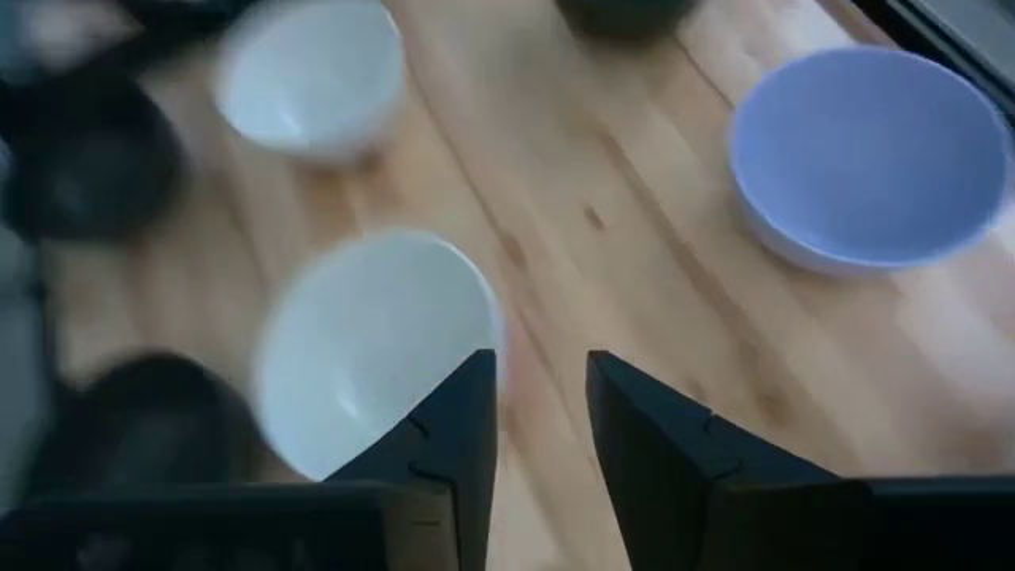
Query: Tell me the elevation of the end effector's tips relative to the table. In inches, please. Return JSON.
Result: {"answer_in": 9.9}
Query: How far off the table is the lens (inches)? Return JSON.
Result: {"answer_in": 14.2}
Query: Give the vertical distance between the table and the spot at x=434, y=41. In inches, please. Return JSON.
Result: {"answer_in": 0.0}
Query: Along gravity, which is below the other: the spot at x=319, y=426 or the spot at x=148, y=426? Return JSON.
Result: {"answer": "spot at x=148, y=426"}
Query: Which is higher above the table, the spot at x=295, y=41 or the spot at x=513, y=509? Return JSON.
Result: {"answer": "spot at x=295, y=41"}
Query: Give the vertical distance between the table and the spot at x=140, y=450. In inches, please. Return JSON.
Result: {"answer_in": 1.0}
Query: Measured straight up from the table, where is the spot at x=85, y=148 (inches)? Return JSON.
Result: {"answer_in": 1.8}
